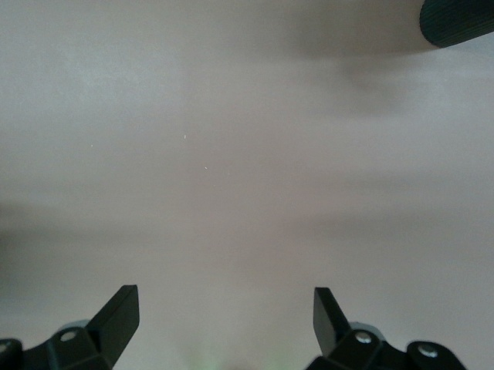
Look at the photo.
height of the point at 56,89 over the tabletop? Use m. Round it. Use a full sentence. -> The point at 56,89 is 0.00 m above the tabletop.
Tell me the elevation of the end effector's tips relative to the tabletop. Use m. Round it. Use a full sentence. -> To bring its tips level with the tabletop, the hand must descend 0.40 m.
